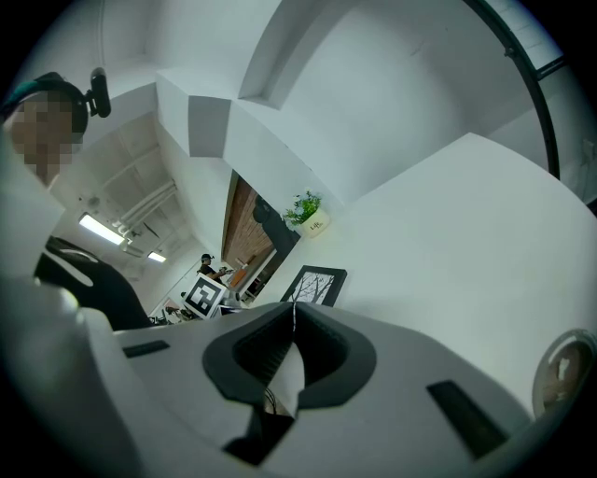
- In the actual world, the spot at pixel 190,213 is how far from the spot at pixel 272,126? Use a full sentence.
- Taking depth into account, the spot at pixel 190,213 and the spot at pixel 272,126 are 312.5 centimetres apart.
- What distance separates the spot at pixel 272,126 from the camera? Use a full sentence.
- From the lens, the spot at pixel 272,126 is about 52.0 centimetres away.
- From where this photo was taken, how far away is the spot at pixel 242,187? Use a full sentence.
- Looking through the camera, the spot at pixel 242,187 is about 123.9 centimetres away.
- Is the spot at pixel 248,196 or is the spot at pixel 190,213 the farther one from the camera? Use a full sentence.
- Of the spot at pixel 248,196 and the spot at pixel 190,213, the camera is farther from the spot at pixel 190,213.
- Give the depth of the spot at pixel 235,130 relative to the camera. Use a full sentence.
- The spot at pixel 235,130 is at a depth of 58.6 centimetres.
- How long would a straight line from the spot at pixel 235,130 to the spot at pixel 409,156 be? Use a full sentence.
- The estimated distance from the spot at pixel 409,156 to the spot at pixel 235,130 is 81.0 centimetres.
